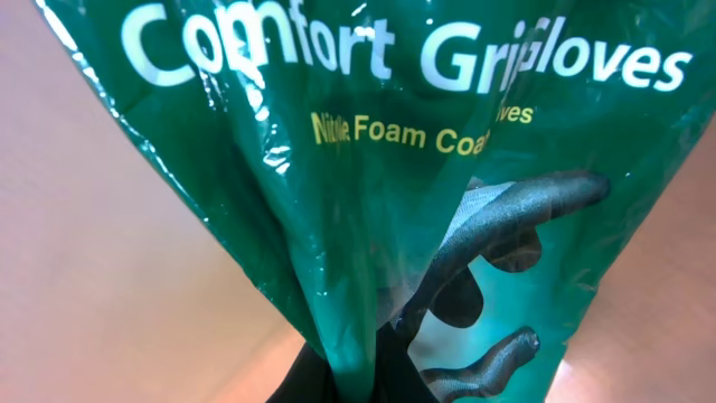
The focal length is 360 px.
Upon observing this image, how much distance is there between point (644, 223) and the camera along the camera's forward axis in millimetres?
211

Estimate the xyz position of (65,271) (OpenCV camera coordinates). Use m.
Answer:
(-0.194, 0.048, 0.240)

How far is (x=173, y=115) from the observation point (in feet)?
0.202

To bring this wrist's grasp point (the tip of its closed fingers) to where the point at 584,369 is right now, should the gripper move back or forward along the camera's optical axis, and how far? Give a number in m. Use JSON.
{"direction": "forward", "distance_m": 0.123}

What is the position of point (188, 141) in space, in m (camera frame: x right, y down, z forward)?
(-0.029, -0.010, 0.063)

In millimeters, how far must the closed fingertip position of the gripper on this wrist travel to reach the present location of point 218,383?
392

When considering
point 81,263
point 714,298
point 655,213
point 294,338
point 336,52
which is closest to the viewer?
point 336,52

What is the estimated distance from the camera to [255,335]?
38.2 cm

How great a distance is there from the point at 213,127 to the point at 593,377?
0.254 meters

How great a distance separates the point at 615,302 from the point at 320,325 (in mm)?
223

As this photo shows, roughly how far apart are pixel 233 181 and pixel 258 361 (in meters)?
0.401

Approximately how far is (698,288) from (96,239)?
1.177ft

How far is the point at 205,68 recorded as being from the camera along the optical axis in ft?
0.198

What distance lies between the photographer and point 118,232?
0.242m

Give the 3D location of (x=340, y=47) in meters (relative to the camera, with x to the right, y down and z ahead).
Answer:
(-0.002, -0.026, 0.061)

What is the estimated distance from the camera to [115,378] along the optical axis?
0.314m

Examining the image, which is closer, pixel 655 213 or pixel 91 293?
pixel 655 213

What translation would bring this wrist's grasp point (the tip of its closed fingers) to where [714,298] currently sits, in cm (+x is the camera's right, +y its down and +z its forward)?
(18.8, 1.6, 9.3)

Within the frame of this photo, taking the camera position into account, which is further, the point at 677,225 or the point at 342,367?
the point at 677,225

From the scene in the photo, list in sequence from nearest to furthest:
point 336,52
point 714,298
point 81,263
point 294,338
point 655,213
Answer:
point 336,52
point 714,298
point 655,213
point 81,263
point 294,338

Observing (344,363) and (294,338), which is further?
(294,338)

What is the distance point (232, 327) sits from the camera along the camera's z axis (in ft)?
1.166

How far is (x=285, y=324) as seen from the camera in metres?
0.392

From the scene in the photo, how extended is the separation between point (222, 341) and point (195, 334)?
0.118 ft

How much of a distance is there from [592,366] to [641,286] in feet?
0.183

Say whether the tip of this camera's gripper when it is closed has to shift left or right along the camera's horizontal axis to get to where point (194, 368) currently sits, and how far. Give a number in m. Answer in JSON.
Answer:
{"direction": "left", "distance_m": 0.162}

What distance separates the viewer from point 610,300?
216 millimetres
